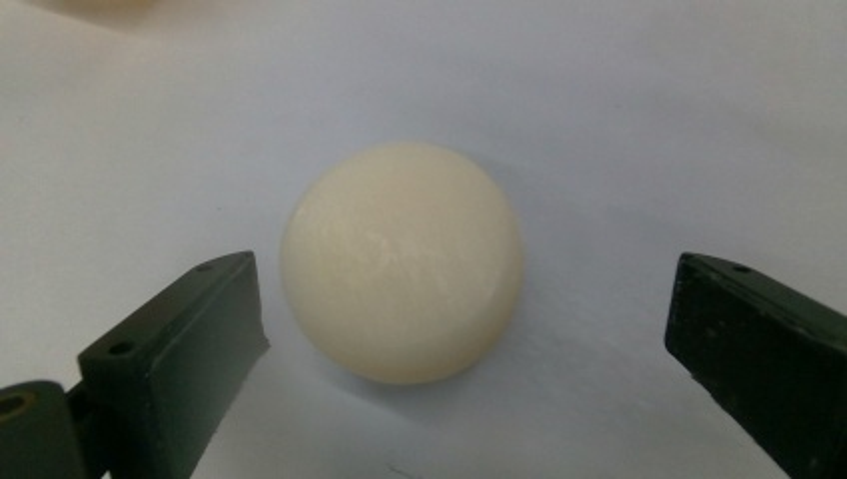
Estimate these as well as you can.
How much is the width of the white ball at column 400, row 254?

0.064 m

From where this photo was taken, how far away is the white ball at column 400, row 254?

0.110 m

